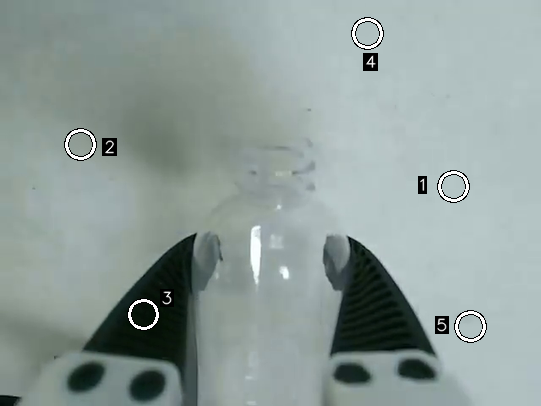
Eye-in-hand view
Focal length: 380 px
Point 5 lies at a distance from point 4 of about 131 millimeters.
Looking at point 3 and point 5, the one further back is point 5.
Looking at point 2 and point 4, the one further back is point 2.
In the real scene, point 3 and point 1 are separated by 110 millimeters, point to point.
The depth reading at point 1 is 136 millimeters.
